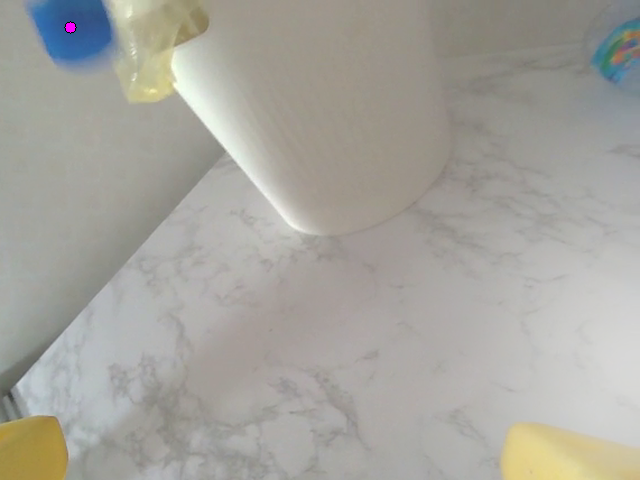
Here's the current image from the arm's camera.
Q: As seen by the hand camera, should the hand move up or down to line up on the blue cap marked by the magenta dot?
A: up
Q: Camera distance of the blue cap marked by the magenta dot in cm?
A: 17.0
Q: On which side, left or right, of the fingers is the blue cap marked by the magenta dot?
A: left
